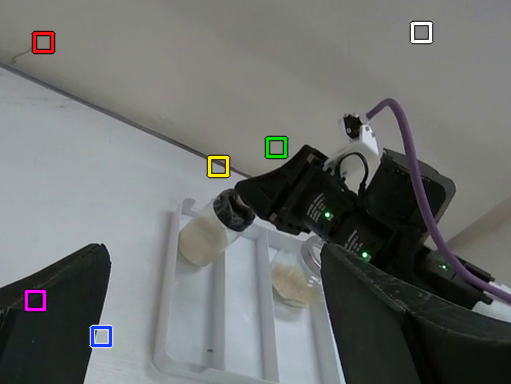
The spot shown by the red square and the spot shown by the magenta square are 66.5 cm apart.
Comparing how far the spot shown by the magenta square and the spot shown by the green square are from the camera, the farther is the spot shown by the green square.
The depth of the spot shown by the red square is 62.7 cm.
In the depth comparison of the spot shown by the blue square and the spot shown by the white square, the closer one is the spot shown by the blue square.
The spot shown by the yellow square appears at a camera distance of 78.3 cm.
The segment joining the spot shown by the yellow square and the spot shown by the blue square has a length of 41.4 cm.
